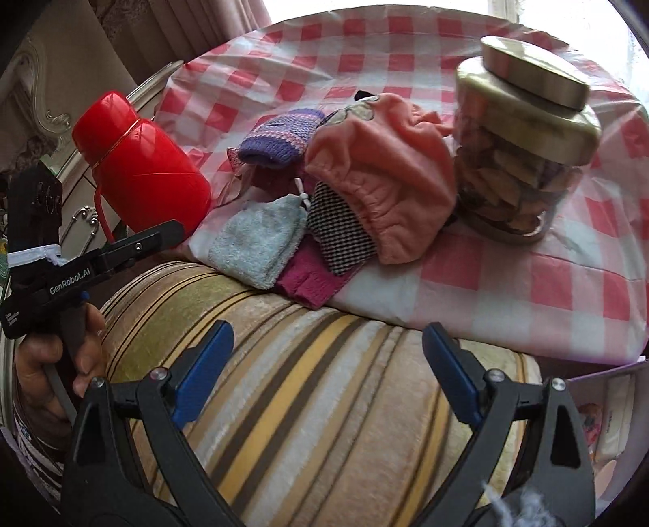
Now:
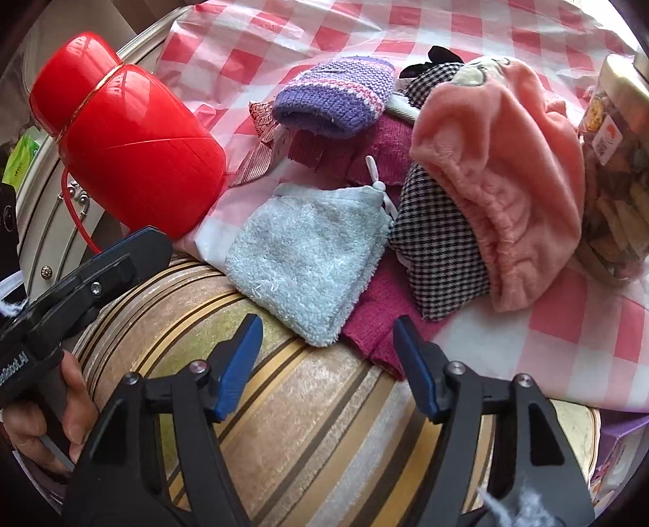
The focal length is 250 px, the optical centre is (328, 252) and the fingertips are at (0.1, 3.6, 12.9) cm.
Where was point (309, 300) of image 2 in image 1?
[254, 260]
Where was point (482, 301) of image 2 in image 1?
[377, 261]
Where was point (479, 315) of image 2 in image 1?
[375, 269]
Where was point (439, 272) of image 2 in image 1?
[336, 240]
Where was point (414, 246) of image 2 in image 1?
[318, 225]
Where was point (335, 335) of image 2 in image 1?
[271, 283]
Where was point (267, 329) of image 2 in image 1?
[231, 286]
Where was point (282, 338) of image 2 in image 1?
[240, 290]
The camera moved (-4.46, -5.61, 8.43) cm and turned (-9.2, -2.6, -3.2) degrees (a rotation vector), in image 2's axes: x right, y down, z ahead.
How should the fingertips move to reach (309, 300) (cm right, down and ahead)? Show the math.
Match in image 1: (254, 260)
Lens distortion: small
Corrected for the turn = (254, 260) rotated by (9.2, 2.6, 3.2) degrees = (266, 216)
Shift in y = 216 − 300 = -84 px
Pixels from centre = 216 − 252 = -36 px
Depth = (focal length × move down − pixels from centre × move ahead) ÷ shift = (250 × (-5.61) − (-36) × 8.43) ÷ (-84) = (-1402.5 − (-303.48)) ÷ (-84) = -1099.02 ÷ (-84) = 13.1 cm
Right of the camera = (x − centre x) × depth ÷ focal length = (309 − 328) × 13.1 ÷ 250 = -1.0 cm
Down from the camera = (y − centre y) × depth ÷ focal length = (300 − 252) × 13.1 ÷ 250 = 2.5 cm
Offset = (right, down, depth) − fingertips = (-1.0, 2.5, 13.1) − (0.1, 3.6, 12.9) = (-1.1, -1.1, 0.2) cm
Is that point where the fingertips would close? yes
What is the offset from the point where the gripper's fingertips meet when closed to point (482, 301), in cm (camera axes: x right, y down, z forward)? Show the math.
Match in image 1: (377, 261)
Lens distortion: too large to triangulate
Depth ≈ 13.8 cm
Right of the camera ≈ 10.0 cm
Down from the camera ≈ 3.2 cm
Offset = (right, down, depth) − fingertips = (10.0, 3.2, 13.8) − (0.1, 3.6, 12.9) = (9.9, -0.4, 0.9) cm
Is that point where the fingertips would close? no
